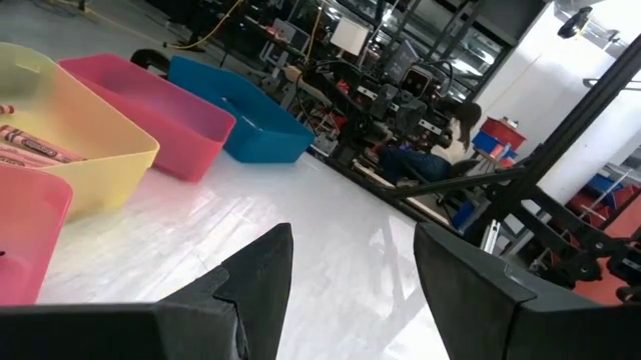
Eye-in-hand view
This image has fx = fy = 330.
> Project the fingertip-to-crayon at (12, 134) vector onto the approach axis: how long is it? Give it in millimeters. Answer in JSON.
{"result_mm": 202}
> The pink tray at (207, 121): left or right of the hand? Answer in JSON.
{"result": "left"}
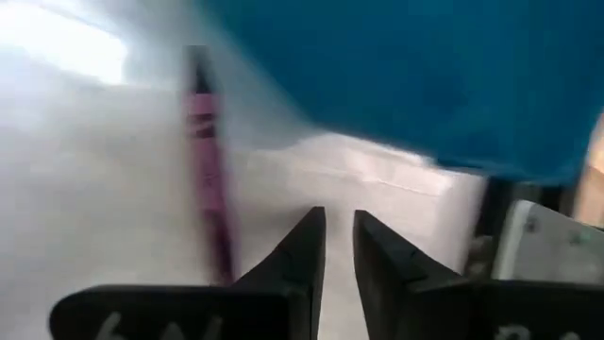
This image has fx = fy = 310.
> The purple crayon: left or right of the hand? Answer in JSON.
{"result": "left"}
